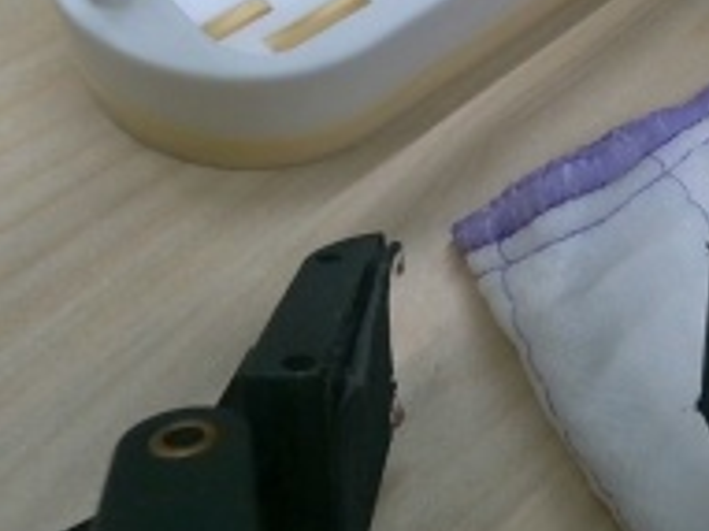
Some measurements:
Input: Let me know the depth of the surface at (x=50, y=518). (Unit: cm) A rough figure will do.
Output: 12 cm.
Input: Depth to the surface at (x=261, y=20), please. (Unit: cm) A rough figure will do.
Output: 14 cm.
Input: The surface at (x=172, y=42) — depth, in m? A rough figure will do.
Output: 0.13 m.
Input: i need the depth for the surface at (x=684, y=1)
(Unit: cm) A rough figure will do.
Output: 17 cm.
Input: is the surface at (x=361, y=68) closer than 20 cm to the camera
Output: Yes.
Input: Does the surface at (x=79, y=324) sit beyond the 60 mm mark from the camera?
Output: Yes.
